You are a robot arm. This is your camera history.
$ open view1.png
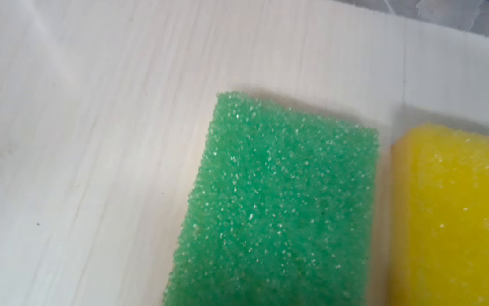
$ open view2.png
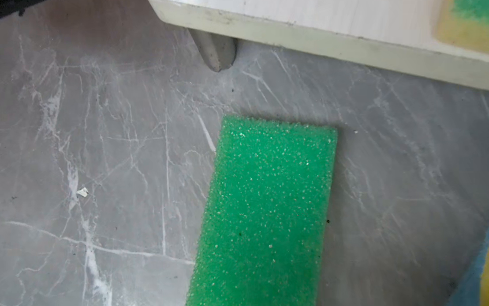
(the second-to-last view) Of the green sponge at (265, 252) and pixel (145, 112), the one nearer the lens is the green sponge at (265, 252).
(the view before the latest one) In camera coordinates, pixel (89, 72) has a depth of 15 cm.
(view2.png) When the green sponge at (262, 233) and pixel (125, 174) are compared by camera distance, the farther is pixel (125, 174).
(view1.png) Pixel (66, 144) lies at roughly 13 cm from the camera.
